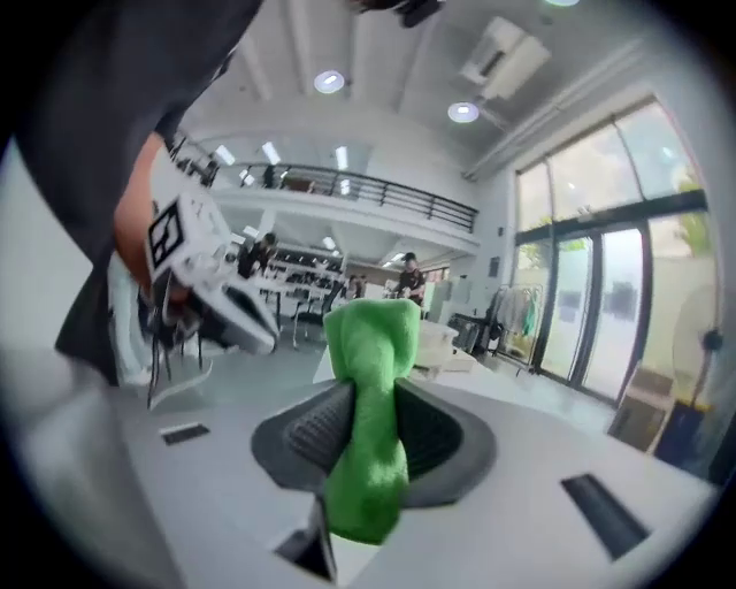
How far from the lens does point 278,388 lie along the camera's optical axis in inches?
52.07

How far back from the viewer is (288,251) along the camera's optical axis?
4069 mm

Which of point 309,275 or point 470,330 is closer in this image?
point 470,330

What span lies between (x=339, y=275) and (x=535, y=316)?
12.795 ft

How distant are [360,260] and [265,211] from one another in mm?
3958

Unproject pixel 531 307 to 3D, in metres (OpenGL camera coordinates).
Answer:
(2.499, -0.239, -2.192)

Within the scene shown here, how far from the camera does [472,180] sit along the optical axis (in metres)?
4.259

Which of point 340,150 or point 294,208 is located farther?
point 340,150

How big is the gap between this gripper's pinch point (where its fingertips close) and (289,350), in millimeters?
2405

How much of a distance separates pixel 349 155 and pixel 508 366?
24.354 feet

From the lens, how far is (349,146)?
465.0 centimetres

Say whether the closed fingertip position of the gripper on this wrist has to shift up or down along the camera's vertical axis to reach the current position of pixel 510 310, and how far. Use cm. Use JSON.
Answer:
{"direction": "down", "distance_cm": 24.6}

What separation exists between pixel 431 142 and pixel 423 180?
134.8 centimetres

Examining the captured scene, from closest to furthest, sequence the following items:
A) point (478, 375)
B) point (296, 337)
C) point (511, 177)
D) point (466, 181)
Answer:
point (478, 375)
point (296, 337)
point (511, 177)
point (466, 181)

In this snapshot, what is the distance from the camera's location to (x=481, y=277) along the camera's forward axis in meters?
3.788

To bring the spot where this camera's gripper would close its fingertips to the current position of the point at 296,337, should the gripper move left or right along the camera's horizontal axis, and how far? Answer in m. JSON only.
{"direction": "left", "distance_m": 1.249}

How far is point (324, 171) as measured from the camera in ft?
12.845

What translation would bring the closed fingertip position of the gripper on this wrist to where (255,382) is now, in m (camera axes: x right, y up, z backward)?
(-1.067, -0.760, -1.179)

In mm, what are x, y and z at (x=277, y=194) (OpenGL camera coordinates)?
(-2314, 2338, -3506)

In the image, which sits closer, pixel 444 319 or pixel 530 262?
pixel 530 262

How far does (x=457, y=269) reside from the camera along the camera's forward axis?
16.207ft

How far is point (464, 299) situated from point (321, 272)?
3584 millimetres

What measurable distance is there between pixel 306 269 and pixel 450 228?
357.7 cm

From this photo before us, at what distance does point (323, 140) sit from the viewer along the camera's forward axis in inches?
180.47

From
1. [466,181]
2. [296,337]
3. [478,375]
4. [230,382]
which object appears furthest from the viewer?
[466,181]

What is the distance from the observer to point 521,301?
2446 millimetres

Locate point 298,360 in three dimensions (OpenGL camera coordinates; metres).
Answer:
(-0.919, -0.821, -1.916)
